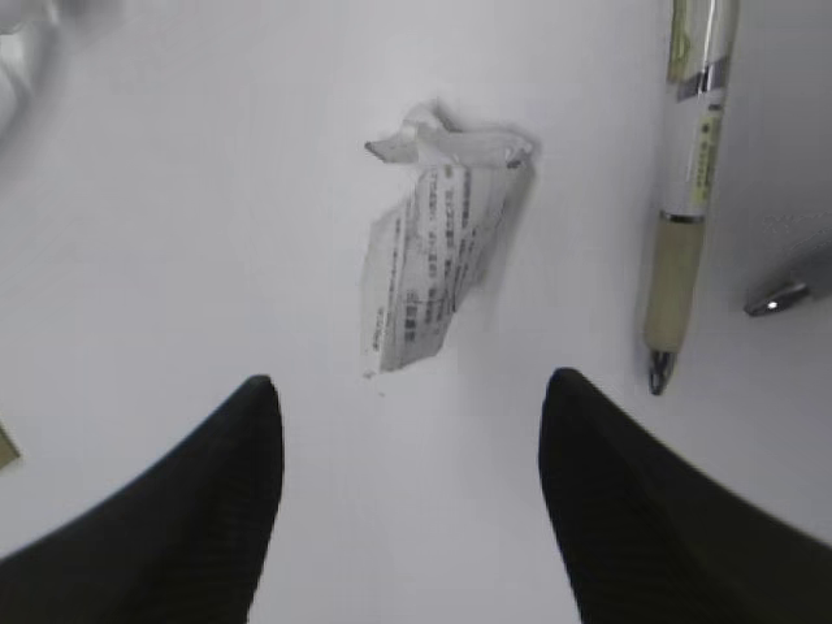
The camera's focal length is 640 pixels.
**Question:** How far the fingers are from the white pen at pixel (703, 38)?
**Answer:** 11.9 centimeters.

